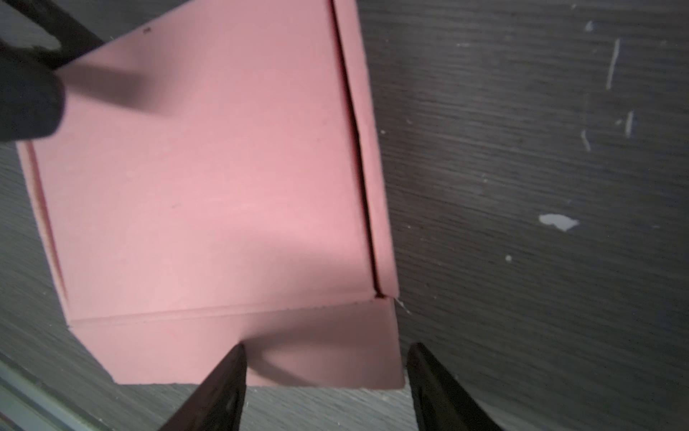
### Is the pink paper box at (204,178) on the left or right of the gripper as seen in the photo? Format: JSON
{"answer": "left"}

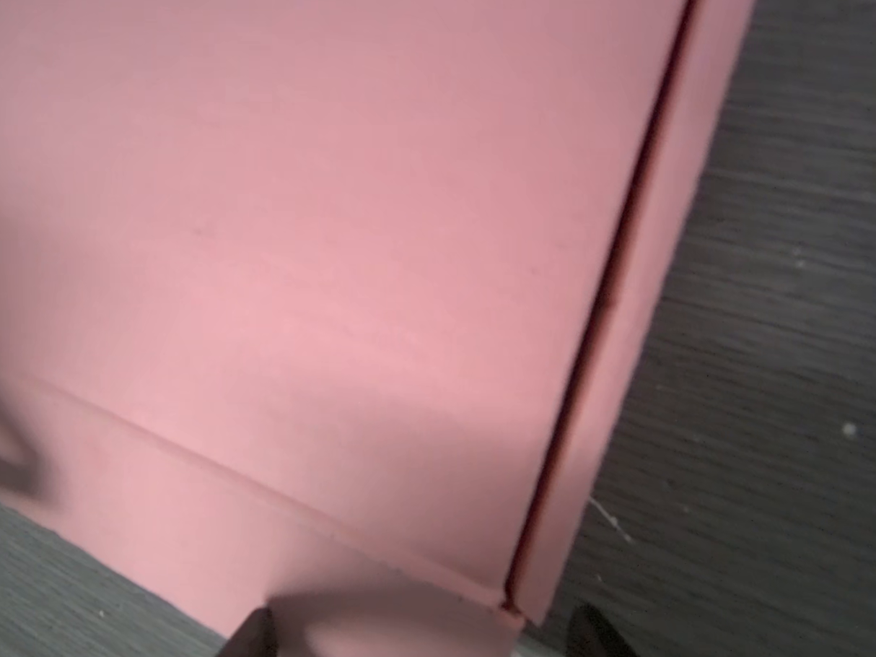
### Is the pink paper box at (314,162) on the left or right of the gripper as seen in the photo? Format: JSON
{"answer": "left"}

